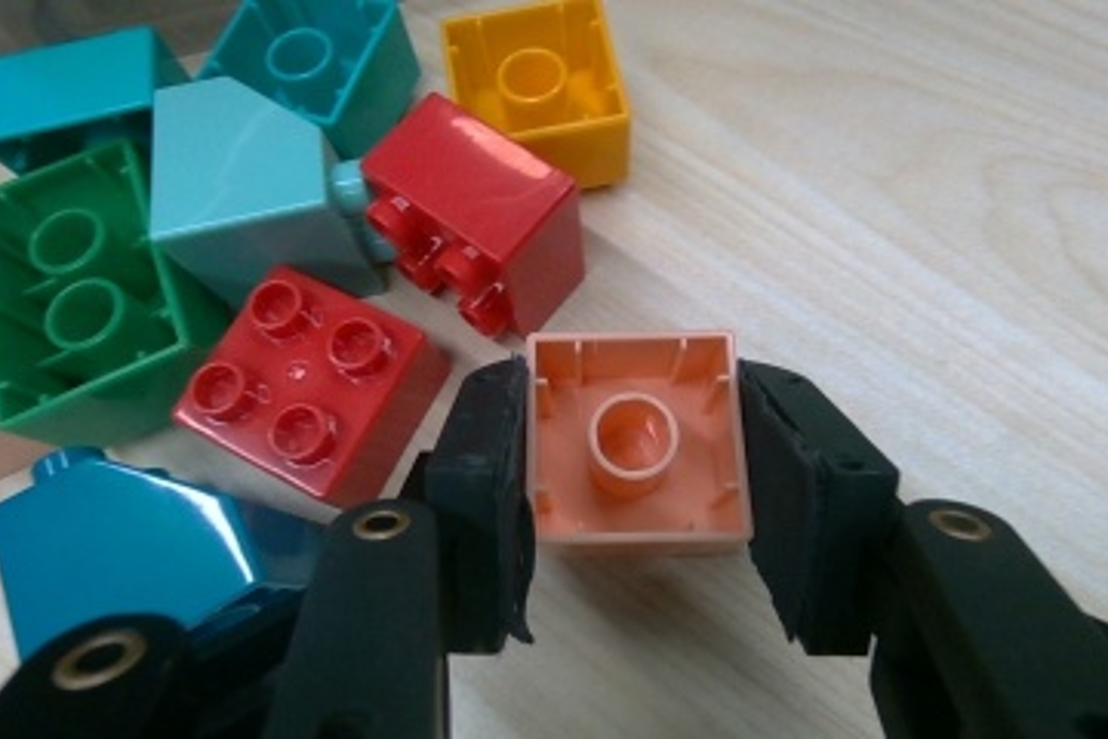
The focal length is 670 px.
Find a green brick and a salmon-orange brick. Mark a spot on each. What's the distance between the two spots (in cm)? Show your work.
Green brick: at (72, 309), depth ≈ 11.5 cm
Salmon-orange brick: at (635, 448), depth ≈ 9.5 cm
Gap across the image ≈ 9.8 cm
Depth gap = 11.5 − 9.5 = 2.0 cm
Total distance = √(gap across the image² + depth gap²) = √(9.8² + 2.0²) = 10.0 cm
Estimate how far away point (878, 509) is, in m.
0.069
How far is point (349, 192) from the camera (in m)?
0.112
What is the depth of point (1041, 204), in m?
0.134
